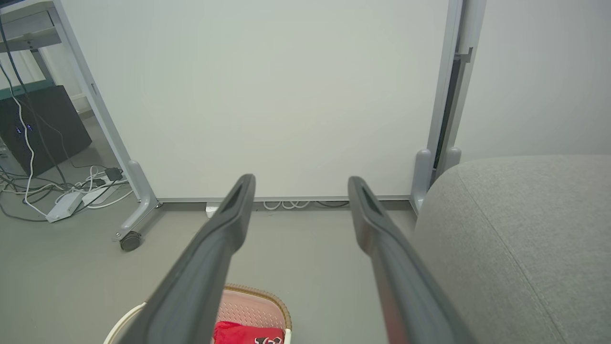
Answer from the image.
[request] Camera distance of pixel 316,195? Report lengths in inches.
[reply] 30.9
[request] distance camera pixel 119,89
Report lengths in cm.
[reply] 66.7
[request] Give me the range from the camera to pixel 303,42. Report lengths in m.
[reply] 0.555
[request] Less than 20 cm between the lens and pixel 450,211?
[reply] no
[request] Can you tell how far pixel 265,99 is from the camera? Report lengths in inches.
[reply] 25.0
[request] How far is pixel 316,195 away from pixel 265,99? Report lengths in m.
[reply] 0.347
